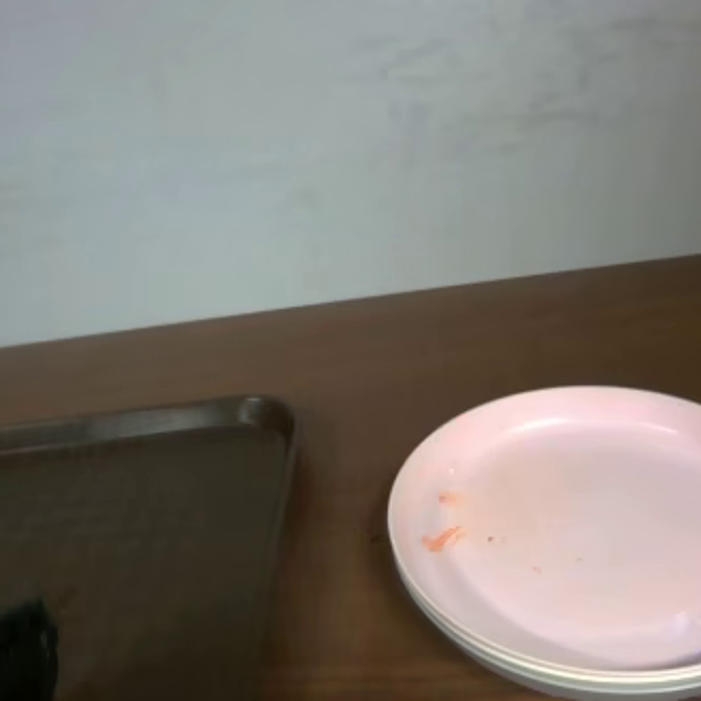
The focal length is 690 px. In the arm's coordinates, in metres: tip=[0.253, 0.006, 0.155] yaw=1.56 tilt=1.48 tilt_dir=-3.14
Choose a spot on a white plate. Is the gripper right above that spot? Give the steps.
White plate: at (604, 512)
Going straight down, the gripper lands: below the image
Error right in the image ≈ 0.085 m
Error up in the image ≈ 0.197 m
Image right, in the arm's axes = (cos(yaw), sin(yaw)) = (cos(1.56), sin(1.56)) = (0.011, 1.000)
Image up, in the arm's axes = (-sin(yaw), cos(yaw)) = (-1.000, 0.011)
Move = error right * image right + error up * image up = 0.085 * (0.011, 1.000) + 0.197 * (-1.000, 0.011) = (-0.196, 0.087) m
New position = tip + move = (0.253, 0.006) + (-0.196, 0.087) = (0.057, 0.093) m
Distance to move = sqrt((-0.196)^2 + 0.087^2) = 0.214 m
Lined up (within 0.02 m)? 0.214 >= 0.02, so no
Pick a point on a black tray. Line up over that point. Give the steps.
Black tray: at (105, 514)
Going straight down, the gripper lands: below the image
Error right in the image ≈ -0.190 m
Error up in the image ≈ 0.244 m
Image right, in the arm's axes = (cos(yaw), sin(yaw)) = (cos(1.56), sin(1.56)) = (0.011, 1.000)
Image up, in the arm's axes = (-sin(yaw), cos(yaw)) = (-1.000, 0.011)
Move = error right * image right + error up * image up = -0.190 * (0.011, 1.000) + 0.244 * (-1.000, 0.011) = (-0.246, -0.187) m
New position = tip + move = (0.253, 0.006) + (-0.246, -0.187) = (0.007, -0.181) m
Distance to move = sqrt((-0.246)^2 + (-0.187)^2) = 0.309 m
Lined up already (within 0.02 m)? 0.309 >= 0.02, so no
